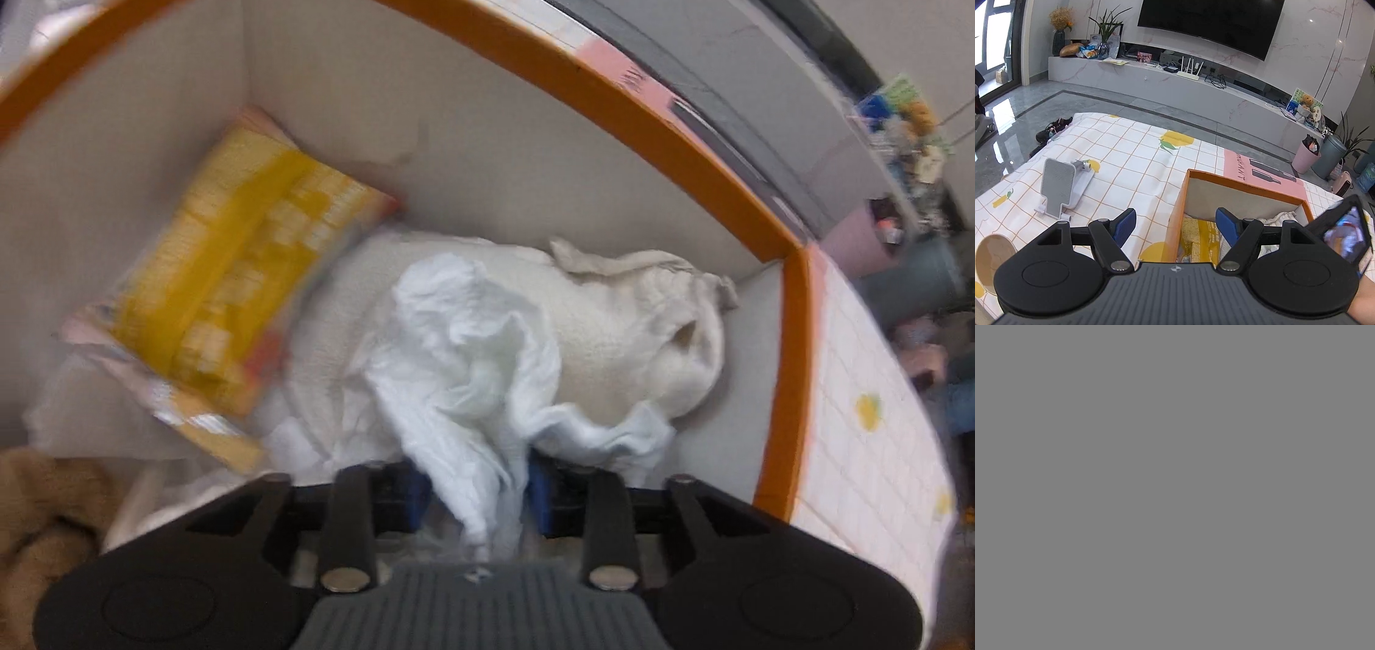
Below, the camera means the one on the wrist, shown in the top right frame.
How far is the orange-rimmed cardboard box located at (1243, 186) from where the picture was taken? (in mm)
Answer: 258 mm.
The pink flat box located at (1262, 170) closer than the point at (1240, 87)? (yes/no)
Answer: Yes.
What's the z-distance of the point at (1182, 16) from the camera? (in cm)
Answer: 122.7 cm.
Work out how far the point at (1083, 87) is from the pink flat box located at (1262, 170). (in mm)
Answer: 1852 mm.
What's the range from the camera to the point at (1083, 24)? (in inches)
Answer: 56.1 in.
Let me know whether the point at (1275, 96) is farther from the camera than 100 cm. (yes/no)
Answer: Yes.
